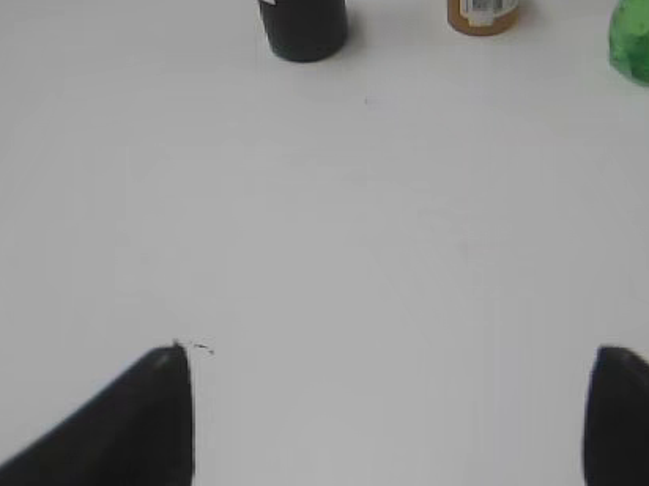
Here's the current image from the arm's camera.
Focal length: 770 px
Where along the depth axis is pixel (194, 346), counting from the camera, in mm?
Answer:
417 millimeters
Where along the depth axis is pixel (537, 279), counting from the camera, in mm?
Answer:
412 millimeters
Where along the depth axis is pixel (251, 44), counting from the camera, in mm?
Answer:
574 millimeters
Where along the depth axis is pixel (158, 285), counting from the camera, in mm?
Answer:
445 millimeters
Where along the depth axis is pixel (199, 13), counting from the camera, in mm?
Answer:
606 millimeters
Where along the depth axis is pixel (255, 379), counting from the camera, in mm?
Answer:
400 millimeters
